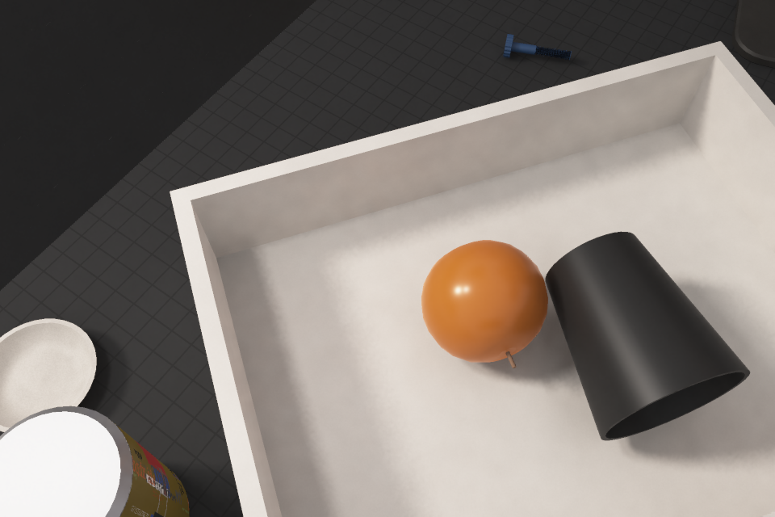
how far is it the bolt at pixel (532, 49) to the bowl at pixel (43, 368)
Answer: About 44.7 cm
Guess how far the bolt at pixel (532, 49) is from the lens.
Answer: About 58.2 cm
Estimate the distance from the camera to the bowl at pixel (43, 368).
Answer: About 45.0 cm
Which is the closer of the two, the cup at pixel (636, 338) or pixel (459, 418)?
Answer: The cup at pixel (636, 338)
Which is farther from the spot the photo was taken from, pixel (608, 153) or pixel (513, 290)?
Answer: Pixel (608, 153)
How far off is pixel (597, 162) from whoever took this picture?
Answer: About 53.2 cm
